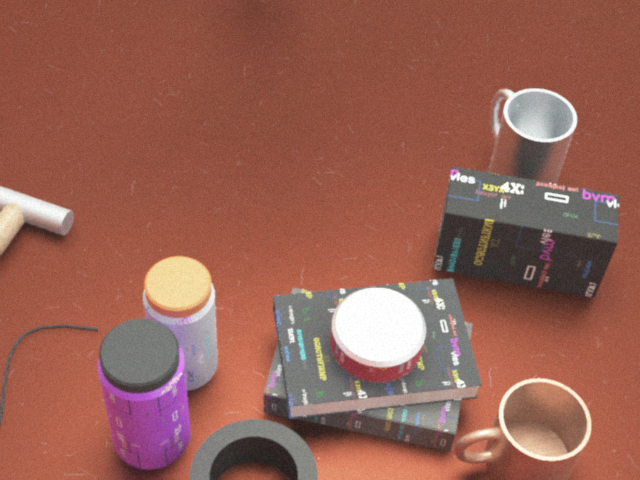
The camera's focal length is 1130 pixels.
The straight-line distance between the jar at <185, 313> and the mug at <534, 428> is 35 centimeters.
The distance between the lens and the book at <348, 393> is 100 centimeters.
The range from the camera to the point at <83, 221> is 118 centimeters.
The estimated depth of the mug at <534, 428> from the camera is 105 centimeters.
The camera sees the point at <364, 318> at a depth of 101 centimeters.
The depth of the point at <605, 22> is 141 centimeters.
